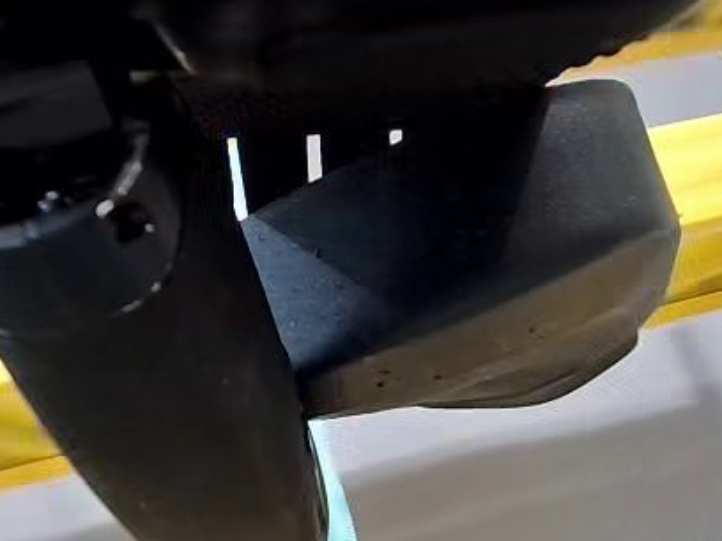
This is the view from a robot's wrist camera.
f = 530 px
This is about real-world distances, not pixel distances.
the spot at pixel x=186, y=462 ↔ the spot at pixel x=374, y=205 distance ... 4.7 centimeters
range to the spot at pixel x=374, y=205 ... 8.6 centimeters
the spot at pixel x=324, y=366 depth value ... 7.8 centimeters
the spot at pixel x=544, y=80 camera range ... 7.4 centimeters
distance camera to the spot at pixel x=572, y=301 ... 8.0 centimeters
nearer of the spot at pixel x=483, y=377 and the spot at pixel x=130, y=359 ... the spot at pixel x=130, y=359
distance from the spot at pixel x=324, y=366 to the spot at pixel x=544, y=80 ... 4.7 centimeters
